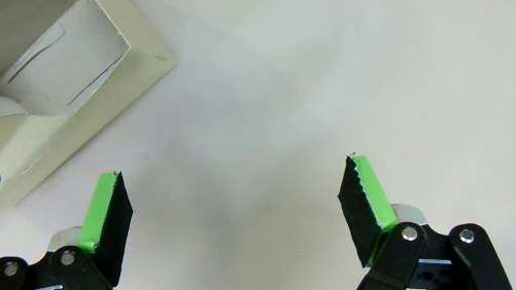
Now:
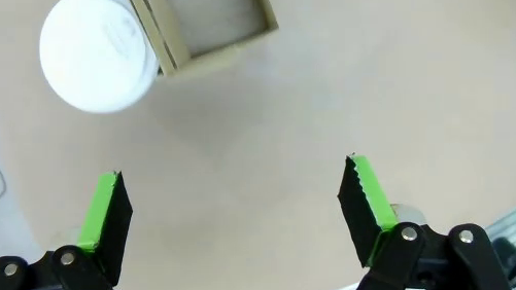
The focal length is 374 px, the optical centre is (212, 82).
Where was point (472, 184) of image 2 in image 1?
out of view
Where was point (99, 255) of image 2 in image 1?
on the gripper
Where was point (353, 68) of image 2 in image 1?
[351, 72]
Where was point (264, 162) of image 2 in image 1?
[247, 281]
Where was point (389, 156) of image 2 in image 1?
[466, 198]
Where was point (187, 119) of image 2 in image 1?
hidden
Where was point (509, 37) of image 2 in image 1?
out of view
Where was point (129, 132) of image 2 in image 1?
hidden
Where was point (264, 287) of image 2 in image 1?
out of view
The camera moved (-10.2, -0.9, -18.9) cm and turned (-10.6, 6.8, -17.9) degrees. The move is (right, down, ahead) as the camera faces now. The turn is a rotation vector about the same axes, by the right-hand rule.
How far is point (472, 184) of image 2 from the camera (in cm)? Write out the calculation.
In image 1: out of view, so can't triangulate
Depth by eye ≈ 43.3 cm
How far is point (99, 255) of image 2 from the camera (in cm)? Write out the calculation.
In image 1: it moves with the camera, so can't triangulate
Depth by eye ≈ 9.6 cm
